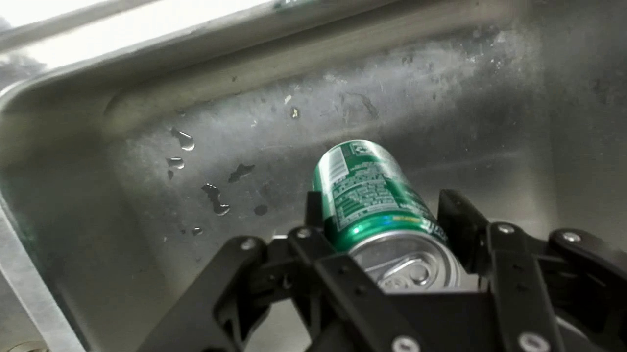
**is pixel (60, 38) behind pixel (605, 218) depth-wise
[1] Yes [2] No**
[2] No

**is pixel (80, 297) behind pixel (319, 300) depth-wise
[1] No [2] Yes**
[2] Yes

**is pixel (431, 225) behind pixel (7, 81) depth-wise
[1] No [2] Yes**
[1] No

